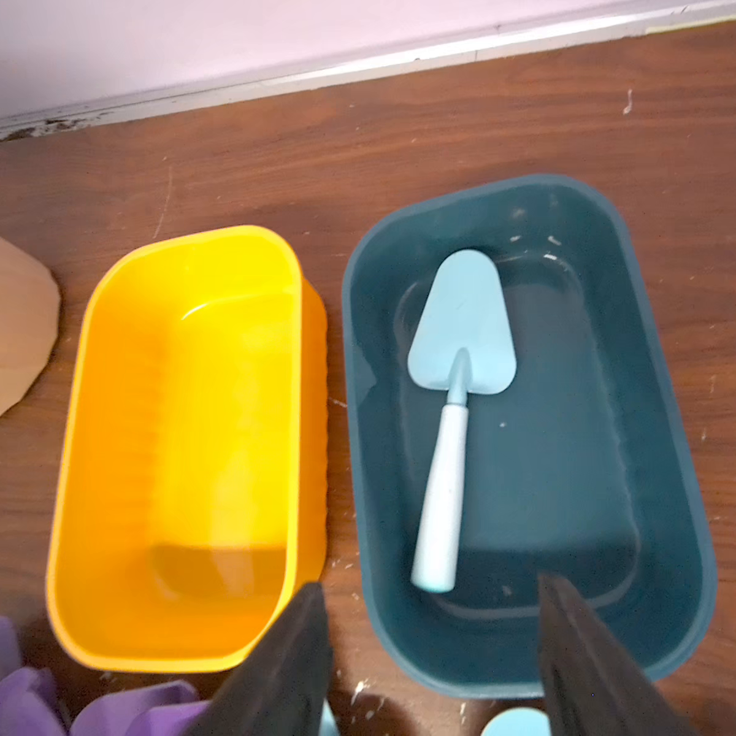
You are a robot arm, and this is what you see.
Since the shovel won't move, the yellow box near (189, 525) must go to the right in the image to meet it.
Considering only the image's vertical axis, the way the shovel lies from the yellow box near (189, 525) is up.
